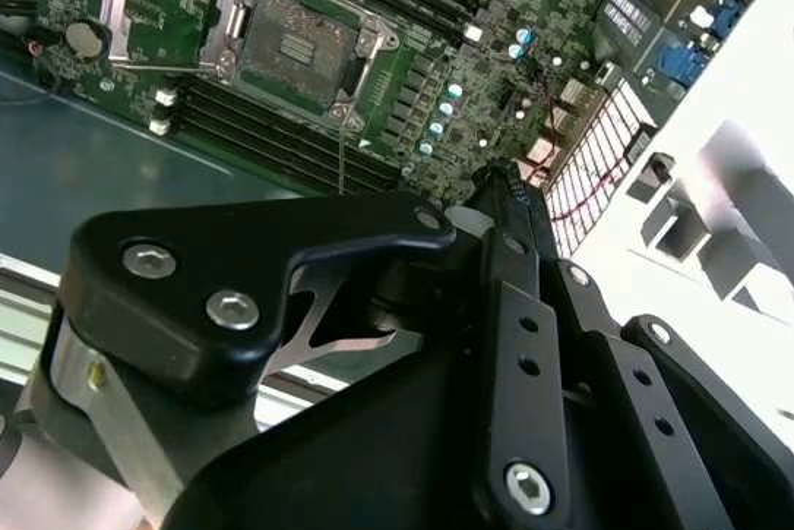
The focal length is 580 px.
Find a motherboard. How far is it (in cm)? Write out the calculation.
Position in the image: (326, 41)
Opposite edges: (43, 49), (594, 49)
Span in the image = 594 - 43 = 551 px
Real span ≈ 32.5 cm
Distance from the camera = focal length × real span / span in the image = 580 × 32.5 / 551 = 34.2 cm
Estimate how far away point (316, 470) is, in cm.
6.4
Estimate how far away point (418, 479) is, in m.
0.069
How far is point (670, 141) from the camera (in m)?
0.199
